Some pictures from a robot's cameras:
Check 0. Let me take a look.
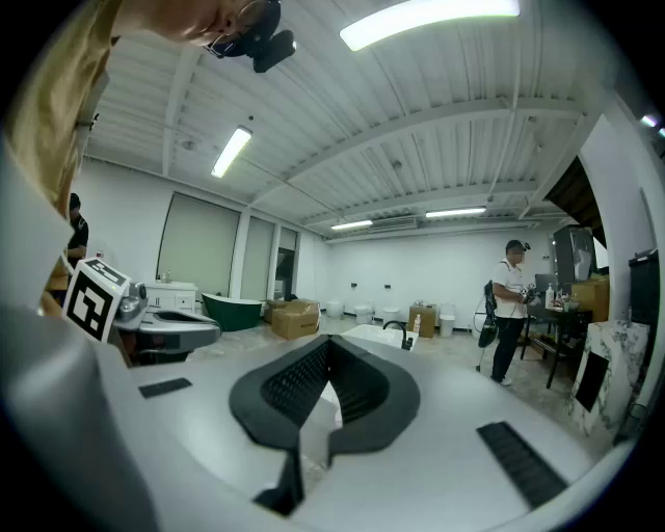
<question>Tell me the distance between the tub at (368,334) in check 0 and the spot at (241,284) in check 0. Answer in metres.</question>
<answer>Around 3.12 m.</answer>
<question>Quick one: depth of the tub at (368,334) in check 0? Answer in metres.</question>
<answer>Around 1.93 m.</answer>
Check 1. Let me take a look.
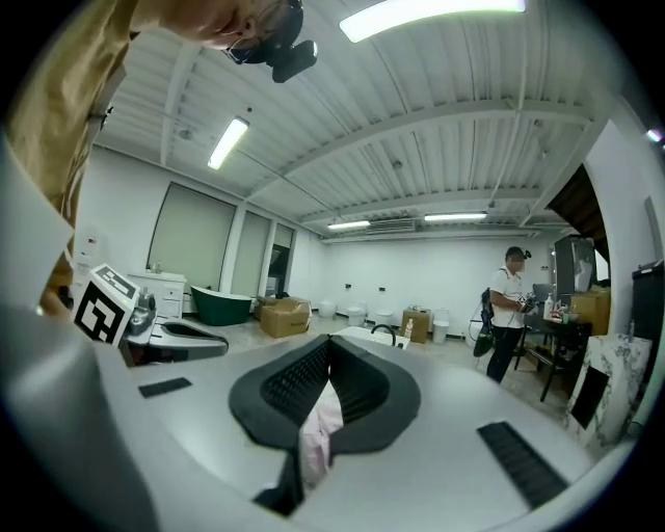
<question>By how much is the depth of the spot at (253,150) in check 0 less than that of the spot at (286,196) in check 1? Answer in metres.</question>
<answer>1.48 m.</answer>
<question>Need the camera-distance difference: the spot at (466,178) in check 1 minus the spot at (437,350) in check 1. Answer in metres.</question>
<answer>Around -0.55 m.</answer>
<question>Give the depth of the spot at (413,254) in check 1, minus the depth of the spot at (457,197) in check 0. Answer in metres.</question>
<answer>1.71 m.</answer>
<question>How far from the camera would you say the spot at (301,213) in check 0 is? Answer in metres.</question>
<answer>Around 4.15 m.</answer>
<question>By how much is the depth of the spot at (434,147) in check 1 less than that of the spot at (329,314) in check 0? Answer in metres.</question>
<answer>3.18 m.</answer>
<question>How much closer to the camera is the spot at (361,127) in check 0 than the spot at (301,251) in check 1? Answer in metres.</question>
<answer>3.35 m.</answer>
